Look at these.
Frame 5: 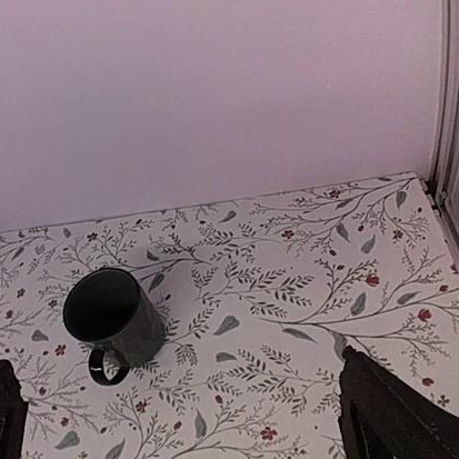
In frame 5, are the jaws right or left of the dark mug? right
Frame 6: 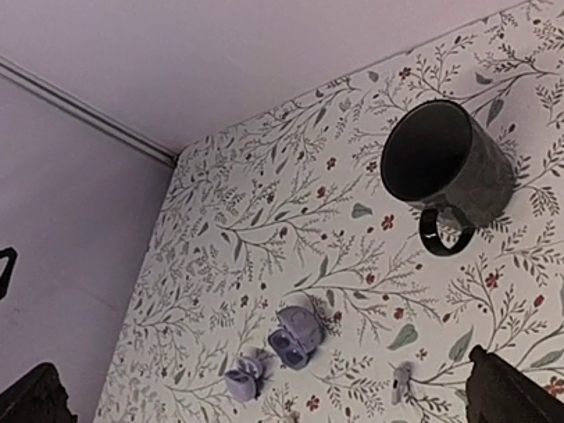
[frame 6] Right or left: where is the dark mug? right
